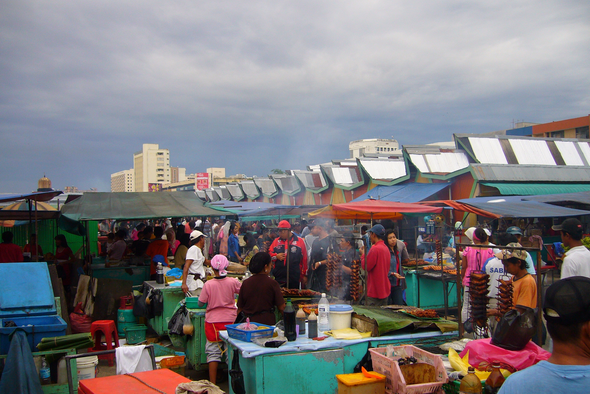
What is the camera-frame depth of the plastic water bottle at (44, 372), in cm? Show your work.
Opposite edges: (43, 356), (46, 384)
True span across the view: about 32.7 cm
Span in pixels = sqrt((46 - 43)^2 + (384 - 356)^2) = 28 px
Focal length: about 400 px
Depth = focal length * true span / span in pixels = 400 * 32.7 / 28 = 467.1 cm
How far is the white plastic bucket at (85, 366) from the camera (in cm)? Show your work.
Opposite edges: (87, 356), (87, 378)
True span across the view: about 29.5 cm
Span in pixels = 378 - 356 = 22 px
Depth = focal length * true span / span in pixels = 400 * 29.5 / 22 = 536.4 cm
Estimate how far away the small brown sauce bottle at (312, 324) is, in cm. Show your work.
Opposite edges: (312, 310), (313, 338)
True span across the view: about 32.9 cm
Span in pixels = sqrt((313 - 312)^2 + (338 - 310)^2) = 28 px
Depth = focal length * true span / span in pixels = 400 * 32.9 / 28 = 470.0 cm
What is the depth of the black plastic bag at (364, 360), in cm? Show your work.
Opposite edges: (369, 340), (371, 371)
True span across the view: about 34.1 cm
Span in pixels = sqrt((371 - 369)^2 + (371 - 340)^2) = 31 px
Depth = focal length * true span / span in pixels = 400 * 34.1 / 31 = 440.0 cm
